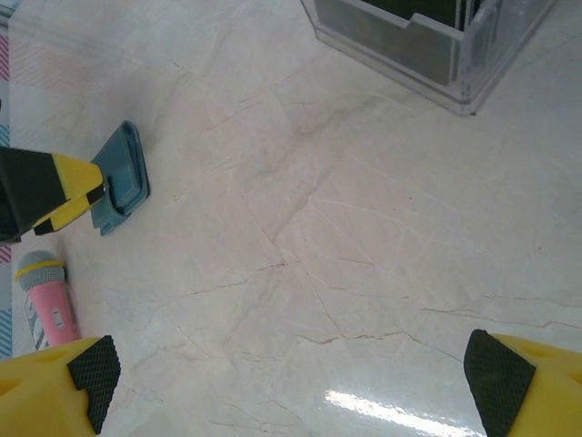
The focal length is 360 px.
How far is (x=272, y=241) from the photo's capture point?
23.5 cm

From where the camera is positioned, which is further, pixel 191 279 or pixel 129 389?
pixel 129 389

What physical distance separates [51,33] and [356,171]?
53.9 centimetres

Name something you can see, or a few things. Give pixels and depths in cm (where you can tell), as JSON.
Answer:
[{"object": "clear rack", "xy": [427, 41]}, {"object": "card holder", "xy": [123, 177], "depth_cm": 33.0}, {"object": "pink stick", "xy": [45, 305], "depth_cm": 42.4}]

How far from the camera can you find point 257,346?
24.3 cm

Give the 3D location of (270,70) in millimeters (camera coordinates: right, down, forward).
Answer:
(-11, -99, 237)

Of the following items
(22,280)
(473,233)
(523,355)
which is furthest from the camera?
(22,280)

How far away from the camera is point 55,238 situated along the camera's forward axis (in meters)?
0.487

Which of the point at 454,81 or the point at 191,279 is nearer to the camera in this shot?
the point at 454,81

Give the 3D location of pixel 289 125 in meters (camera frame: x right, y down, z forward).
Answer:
(0.002, -0.060, 0.226)

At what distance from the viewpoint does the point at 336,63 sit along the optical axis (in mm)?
204

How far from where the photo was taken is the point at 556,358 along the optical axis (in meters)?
0.073

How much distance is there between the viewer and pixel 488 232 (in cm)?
15.5

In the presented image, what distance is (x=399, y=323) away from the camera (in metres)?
0.180

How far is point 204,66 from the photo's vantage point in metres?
0.281

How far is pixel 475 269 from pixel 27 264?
1.576ft

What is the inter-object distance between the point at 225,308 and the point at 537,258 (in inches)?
7.73

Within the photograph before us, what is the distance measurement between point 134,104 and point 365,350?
31.2 centimetres
